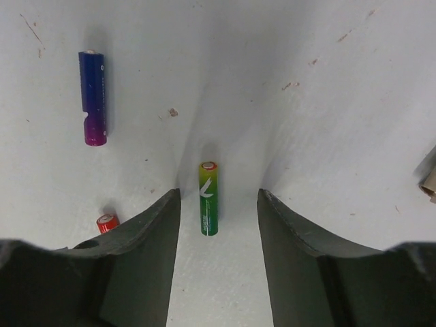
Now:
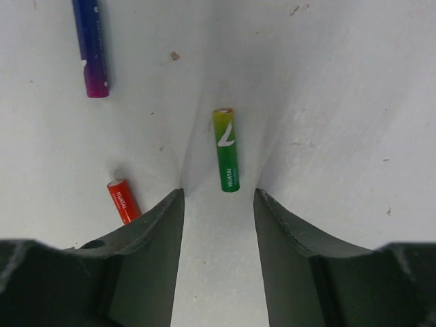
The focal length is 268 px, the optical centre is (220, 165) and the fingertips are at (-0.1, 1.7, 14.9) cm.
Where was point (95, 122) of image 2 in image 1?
[90, 164]
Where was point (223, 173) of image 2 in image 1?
[202, 219]
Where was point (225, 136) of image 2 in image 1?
[203, 189]
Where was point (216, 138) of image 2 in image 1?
[200, 187]
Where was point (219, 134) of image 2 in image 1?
[200, 185]
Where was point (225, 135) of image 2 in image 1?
[203, 188]
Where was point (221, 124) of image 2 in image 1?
[202, 178]
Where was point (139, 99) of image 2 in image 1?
[135, 147]
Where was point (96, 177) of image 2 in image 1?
[85, 211]
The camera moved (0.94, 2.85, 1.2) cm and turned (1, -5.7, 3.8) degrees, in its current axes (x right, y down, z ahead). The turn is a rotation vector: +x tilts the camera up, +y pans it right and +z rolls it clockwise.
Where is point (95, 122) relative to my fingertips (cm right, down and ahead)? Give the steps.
Match in image 1: (90, 164)
Lens distortion: small
With the camera's turn undone = (90, 164) rotated by (-1, 5.7, -3.8) degrees = (122, 176)
Parallax in y = 176 - 122 = 54 px
Pixels from centre = 176 - 165 = 11 px
Depth = (focal length * move down - pixels from centre * move ahead) / parallax = (268 * 2.85 - 11 * 1.2) / 54 = (763.8 - 13.2) / 54 = 750.6 / 54 = 13.9 cm
Right of the camera = (x - centre x) * depth / focal length = (95 - 220) * 13.9 / 268 = -6.5 cm
Down from the camera = (y - centre y) * depth / focal length = (122 - 165) * 13.9 / 268 = -2.2 cm
Offset = (right, down, depth) - fingertips = (-6.5, -2.2, 13.9) - (-0.1, 1.7, 14.9) = (-6.4, -3.9, -1.0) cm
Between the fingers? no
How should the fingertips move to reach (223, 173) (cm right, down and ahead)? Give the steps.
Match in image 1: (202, 219)
Lens distortion: small
With the camera's turn undone = (202, 219) rotated by (-1, 5.7, -3.8) degrees = (232, 224)
Parallax in y = 224 - 173 = 51 px
Pixels from centre = 224 - 165 = 59 px
Depth = (focal length * move down - pixels from centre * move ahead) / parallax = (268 * 2.85 - 59 * 1.2) / 51 = (763.8 - 70.8) / 51 = 693 / 51 = 13.6 cm
Right of the camera = (x - centre x) * depth / focal length = (223 - 220) * 13.6 / 268 = 0.2 cm
Down from the camera = (y - centre y) * depth / focal length = (173 - 165) * 13.6 / 268 = 0.4 cm
Offset = (right, down, depth) - fingertips = (0.2, 0.4, 13.6) - (-0.1, 1.7, 14.9) = (0.3, -1.3, -1.3) cm
Between the fingers? no
